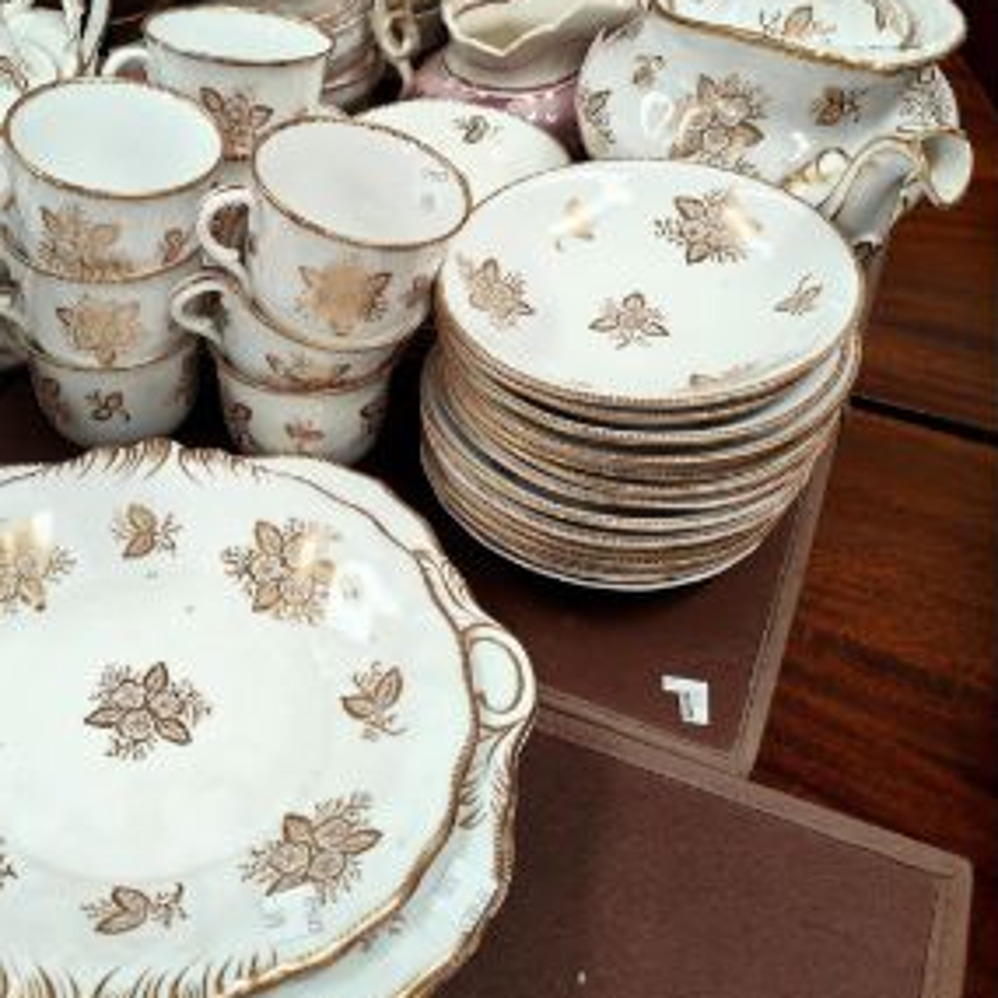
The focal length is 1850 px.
- Kindly provide the distance between the large cake plate at <138, 915> and the white teacup at <341, 229>.
- 0.286 m
- In this image, which is closer: the large cake plate at <138, 915> or the white teacup at <341, 229>?
- The large cake plate
- how much deeper in the frame is pixel <625, 299> than pixel <264, 845>
- 0.148 m
- Estimate how far from the lens pixel <565, 824> is.
- 0.630 m
- distance camera pixel <159, 208>
- 0.686 m
